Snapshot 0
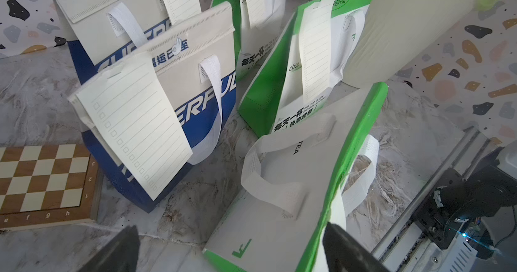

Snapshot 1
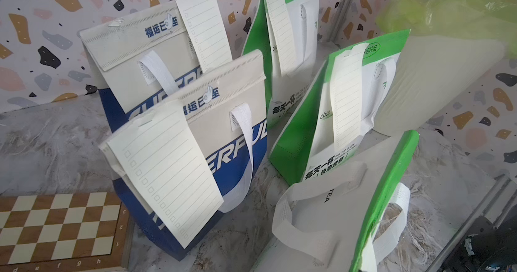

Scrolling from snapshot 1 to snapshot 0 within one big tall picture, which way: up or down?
down
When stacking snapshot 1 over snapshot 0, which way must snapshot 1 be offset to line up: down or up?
up
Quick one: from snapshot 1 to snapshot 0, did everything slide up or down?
up
